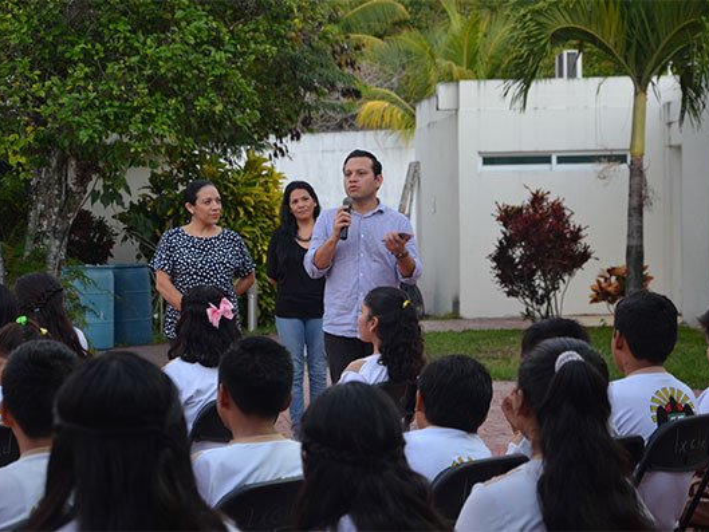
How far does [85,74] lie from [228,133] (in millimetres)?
2723

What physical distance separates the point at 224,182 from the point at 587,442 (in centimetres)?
1269

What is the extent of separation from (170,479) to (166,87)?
928cm

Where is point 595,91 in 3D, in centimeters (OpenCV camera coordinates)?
(349, -252, 1678)

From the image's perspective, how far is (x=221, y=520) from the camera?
2.41 meters

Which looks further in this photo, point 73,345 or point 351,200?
point 351,200

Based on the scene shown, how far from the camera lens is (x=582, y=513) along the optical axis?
9.41 ft

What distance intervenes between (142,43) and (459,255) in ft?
24.6

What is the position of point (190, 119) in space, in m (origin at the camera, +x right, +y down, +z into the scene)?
(-1.62, -1.45, 11.43)

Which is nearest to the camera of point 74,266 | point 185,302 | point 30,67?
point 185,302

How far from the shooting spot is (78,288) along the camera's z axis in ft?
42.9

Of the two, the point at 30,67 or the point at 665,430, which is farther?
the point at 30,67

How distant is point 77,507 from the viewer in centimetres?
220

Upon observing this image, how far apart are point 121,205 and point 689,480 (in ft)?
35.3

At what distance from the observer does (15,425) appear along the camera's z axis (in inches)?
124

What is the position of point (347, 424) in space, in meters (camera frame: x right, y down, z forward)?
(-0.02, 0.36, 2.65)

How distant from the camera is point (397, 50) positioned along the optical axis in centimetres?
2563

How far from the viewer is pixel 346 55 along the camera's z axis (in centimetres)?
1518

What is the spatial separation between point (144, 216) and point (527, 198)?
18.1 ft

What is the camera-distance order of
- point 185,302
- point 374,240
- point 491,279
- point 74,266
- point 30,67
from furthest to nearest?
point 491,279 → point 74,266 → point 30,67 → point 374,240 → point 185,302

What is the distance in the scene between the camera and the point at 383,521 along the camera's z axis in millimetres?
2597

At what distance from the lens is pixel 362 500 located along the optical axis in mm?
2622

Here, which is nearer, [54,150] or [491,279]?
[54,150]
